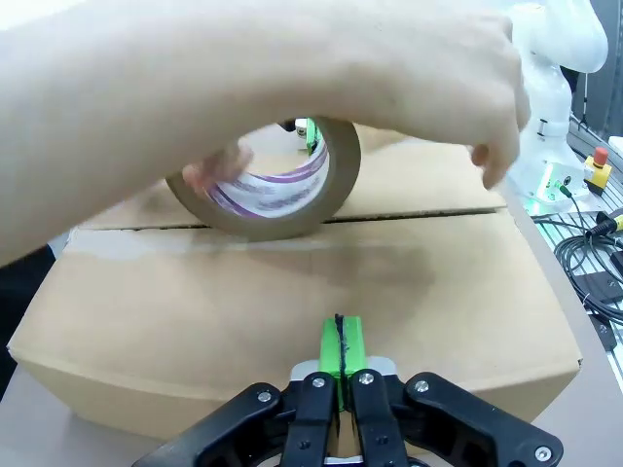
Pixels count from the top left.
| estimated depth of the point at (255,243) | 8.5 inches |
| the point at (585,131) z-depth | 107.5 inches |
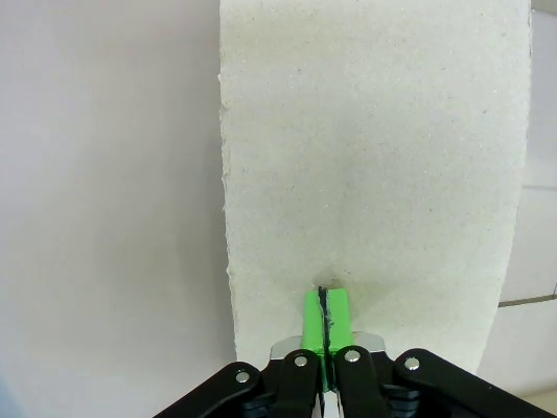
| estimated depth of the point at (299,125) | 4.9 inches |
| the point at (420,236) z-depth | 5.3 inches |
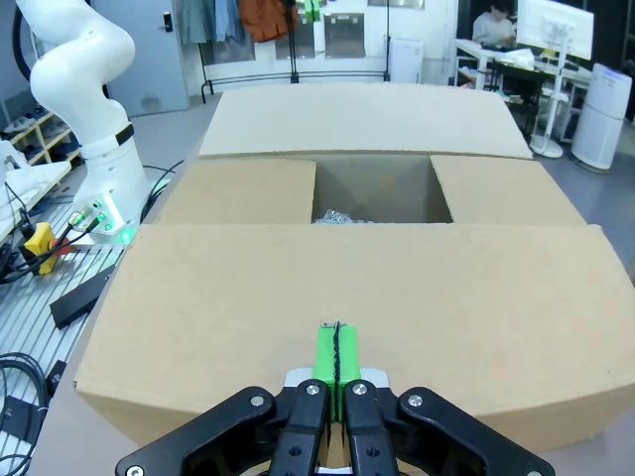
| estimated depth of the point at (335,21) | 130.2 inches |
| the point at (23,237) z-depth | 21.9 inches |
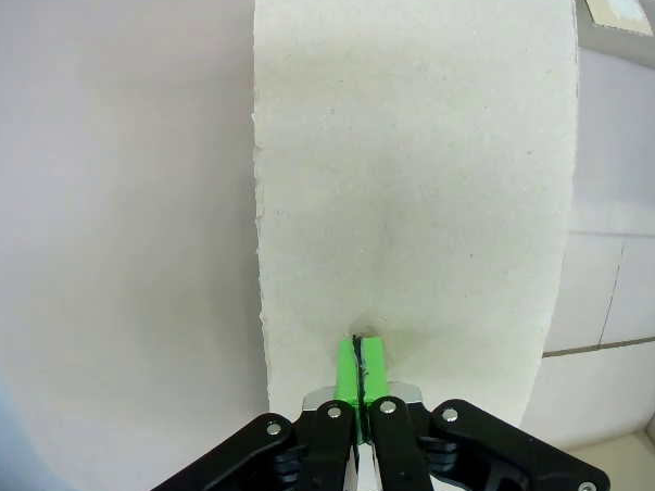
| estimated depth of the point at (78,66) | 8.8 inches |
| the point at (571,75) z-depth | 4.4 inches |
